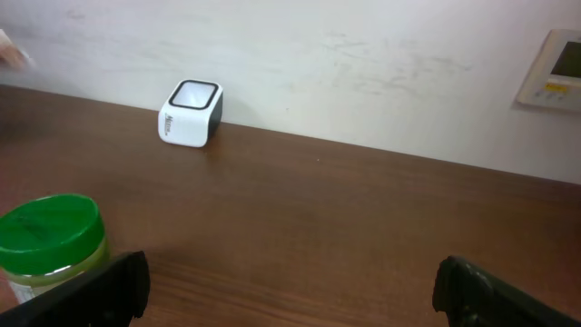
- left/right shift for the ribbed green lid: 0.176 meters to the left
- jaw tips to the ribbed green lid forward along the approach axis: 0.102 meters
